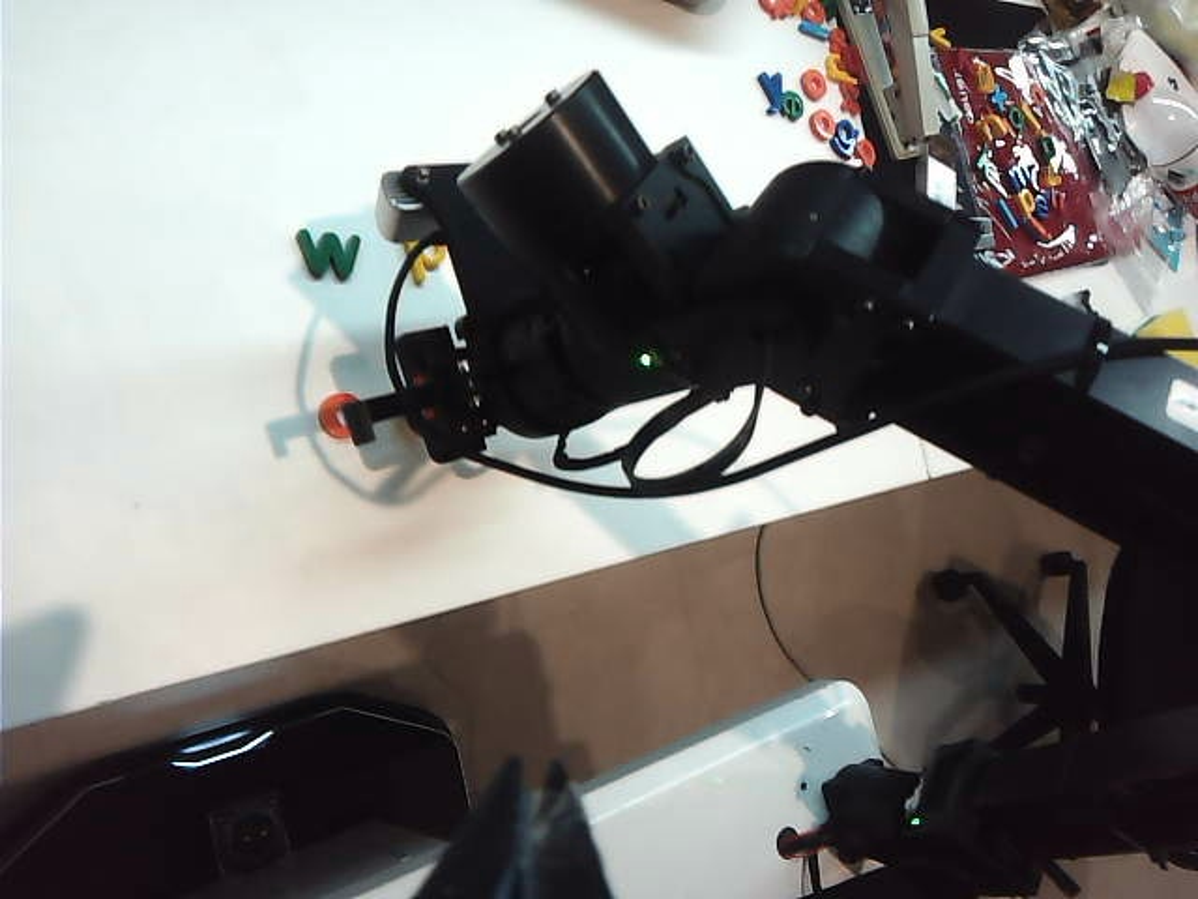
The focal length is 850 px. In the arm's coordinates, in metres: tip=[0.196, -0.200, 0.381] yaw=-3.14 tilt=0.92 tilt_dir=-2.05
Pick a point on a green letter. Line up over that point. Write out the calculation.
Green letter: pixel (330, 250)
Where the gripper would land: (178, 710)
Error right in the picture: about 0.034 m
Error up in the picture: about 0.235 m
Picture right, in the arm's axes = (cos(yaw), sin(yaw)) = (cos(-3.14), sin(-3.14)) = (-1.000, -0.002)
Picture up, in the arm's axes = (-sin(yaw), cos(yaw)) = (0.002, -1.000)
Move = error right * picture right + error up * picture up = 0.034 * (-1.000, -0.002) + 0.235 * (0.002, -1.000) = (-0.034, -0.235) m
New position = tip + move = (0.196, -0.200) + (-0.034, -0.235) = (0.162, -0.435) m
Distance to move = sqrt((-0.034)^2 + (-0.235)^2) = 0.237 m
Lined up already (within 0.02 m)? 0.237 >= 0.02, so no
